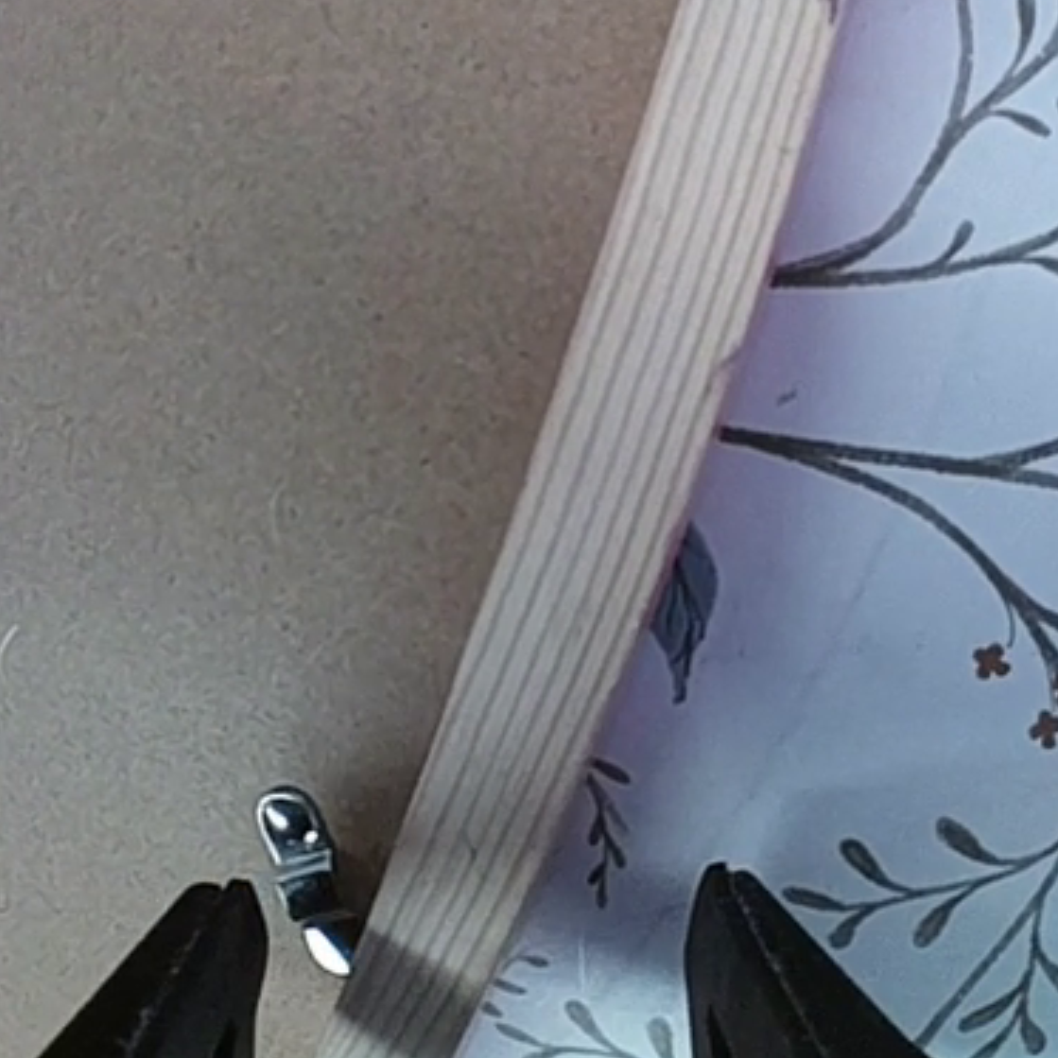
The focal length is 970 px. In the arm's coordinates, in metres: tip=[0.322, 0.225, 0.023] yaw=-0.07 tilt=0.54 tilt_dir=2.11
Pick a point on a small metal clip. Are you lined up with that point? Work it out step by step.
Small metal clip: pixel (290, 821)
Spot straight below the gripper: (479, 912)
Offset right in the picture ≈ -0.024 m
Offset up in the picture ≈ 0.007 m
Picture right, in the arm's axes = (cos(yaw), sin(yaw)) = (cos(-0.07), sin(-0.07)) = (0.998, -0.070)
Picture up, in the arm's axes = (-sin(yaw), cos(yaw)) = (0.070, 0.998)
Move = offset right × picture right + offset up × picture up = -0.024 × (0.998, -0.070) + 0.007 × (0.070, 0.998) = (-0.023, 0.009) m
Goal = tip + move = (0.322, 0.225) + (-0.023, 0.009) = (0.299, 0.234) m
Length of the move = √((-0.023)² + 0.009²) = 0.025 m
Lined up (within 0.02 m)? 0.025 ≥ 0.02, so no
